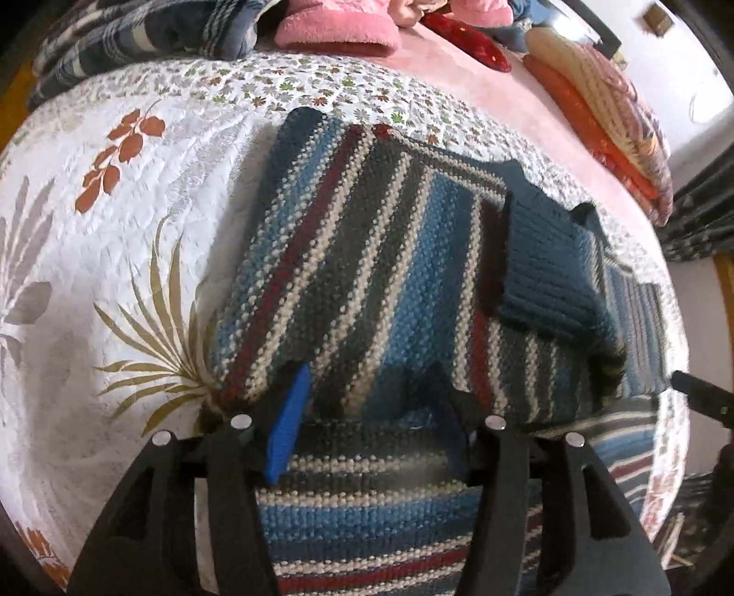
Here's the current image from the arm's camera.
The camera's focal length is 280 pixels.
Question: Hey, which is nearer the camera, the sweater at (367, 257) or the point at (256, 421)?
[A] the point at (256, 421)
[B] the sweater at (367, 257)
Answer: A

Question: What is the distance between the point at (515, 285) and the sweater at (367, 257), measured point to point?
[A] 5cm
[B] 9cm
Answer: B

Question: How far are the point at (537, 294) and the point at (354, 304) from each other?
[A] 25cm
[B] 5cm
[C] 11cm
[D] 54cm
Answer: C

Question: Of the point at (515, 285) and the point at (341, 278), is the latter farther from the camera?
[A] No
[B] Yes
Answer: A

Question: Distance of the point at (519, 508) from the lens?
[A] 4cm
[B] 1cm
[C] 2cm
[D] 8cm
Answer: A

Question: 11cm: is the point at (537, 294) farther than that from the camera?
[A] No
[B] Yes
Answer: B

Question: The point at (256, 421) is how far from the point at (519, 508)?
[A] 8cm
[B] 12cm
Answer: A

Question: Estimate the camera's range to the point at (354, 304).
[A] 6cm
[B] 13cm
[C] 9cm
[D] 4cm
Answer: B

